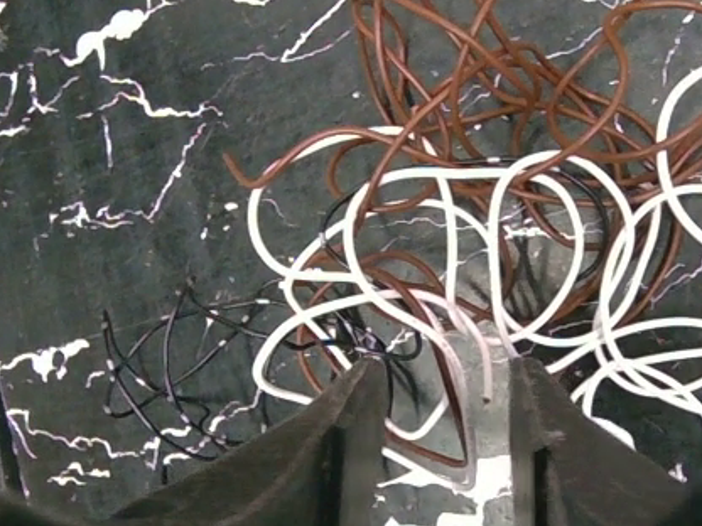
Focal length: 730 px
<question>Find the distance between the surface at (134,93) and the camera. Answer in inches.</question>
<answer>9.8</answer>
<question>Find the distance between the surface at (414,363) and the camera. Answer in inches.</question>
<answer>8.0</answer>
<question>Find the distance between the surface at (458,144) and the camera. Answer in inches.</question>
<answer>7.6</answer>
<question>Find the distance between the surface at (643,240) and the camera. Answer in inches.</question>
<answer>6.7</answer>
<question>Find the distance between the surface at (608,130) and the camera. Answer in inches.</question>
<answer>6.8</answer>
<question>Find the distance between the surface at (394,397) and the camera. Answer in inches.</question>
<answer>8.2</answer>
